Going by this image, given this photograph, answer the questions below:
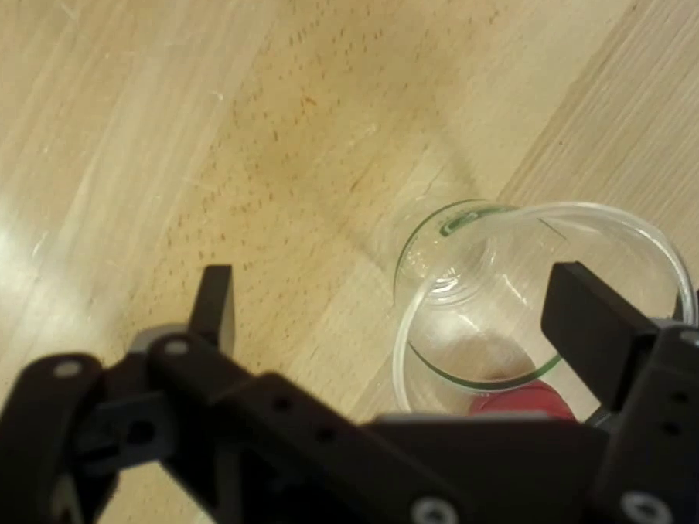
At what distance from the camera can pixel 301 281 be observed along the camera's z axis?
0.956 ft

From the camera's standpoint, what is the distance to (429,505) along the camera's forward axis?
0.225 feet

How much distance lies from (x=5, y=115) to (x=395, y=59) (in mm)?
180

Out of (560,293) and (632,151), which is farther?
(632,151)

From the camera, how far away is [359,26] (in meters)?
0.258

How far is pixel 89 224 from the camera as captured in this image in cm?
26.6

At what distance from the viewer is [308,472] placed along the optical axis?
0.077 metres

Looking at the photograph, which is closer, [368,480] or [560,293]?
[368,480]

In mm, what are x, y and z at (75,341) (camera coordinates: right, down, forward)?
(-142, 41, 282)

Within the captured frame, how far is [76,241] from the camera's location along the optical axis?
0.267 meters

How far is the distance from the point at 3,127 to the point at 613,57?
0.286m

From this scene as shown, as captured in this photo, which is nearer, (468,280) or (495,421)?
(495,421)

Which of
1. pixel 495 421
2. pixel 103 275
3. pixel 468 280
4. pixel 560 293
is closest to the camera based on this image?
pixel 495 421

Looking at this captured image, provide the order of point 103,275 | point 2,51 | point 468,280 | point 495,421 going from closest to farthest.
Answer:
point 495,421, point 2,51, point 103,275, point 468,280

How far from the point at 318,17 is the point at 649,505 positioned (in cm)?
23.5

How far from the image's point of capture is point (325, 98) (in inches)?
10.45

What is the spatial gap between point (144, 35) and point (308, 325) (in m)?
0.161

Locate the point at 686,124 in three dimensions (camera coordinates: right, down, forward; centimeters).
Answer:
(16.5, -6.8, 29.5)

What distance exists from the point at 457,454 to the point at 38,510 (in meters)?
0.059

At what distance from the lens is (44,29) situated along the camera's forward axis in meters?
0.237

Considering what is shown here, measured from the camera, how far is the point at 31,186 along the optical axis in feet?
0.839

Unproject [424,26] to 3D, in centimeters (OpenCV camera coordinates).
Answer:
(3.4, -10.7, 26.3)

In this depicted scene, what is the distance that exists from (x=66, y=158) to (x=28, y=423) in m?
0.201
